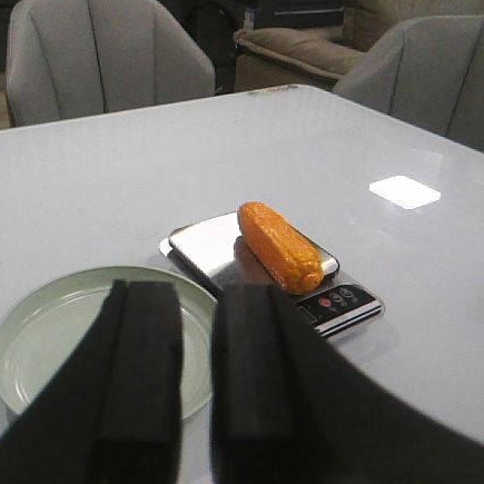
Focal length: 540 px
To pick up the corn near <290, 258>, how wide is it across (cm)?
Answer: The physical width of the corn near <290, 258> comes out to 4.5 centimeters.
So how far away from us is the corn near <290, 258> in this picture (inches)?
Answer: From the viewpoint of this photo, the corn near <290, 258> is 19.2 inches away.
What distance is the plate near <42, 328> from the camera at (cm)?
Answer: Seen from the camera, the plate near <42, 328> lies at a depth of 48.0 centimeters.
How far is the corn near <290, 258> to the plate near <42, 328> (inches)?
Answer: Taking depth into account, the corn near <290, 258> and the plate near <42, 328> are 8.9 inches apart.
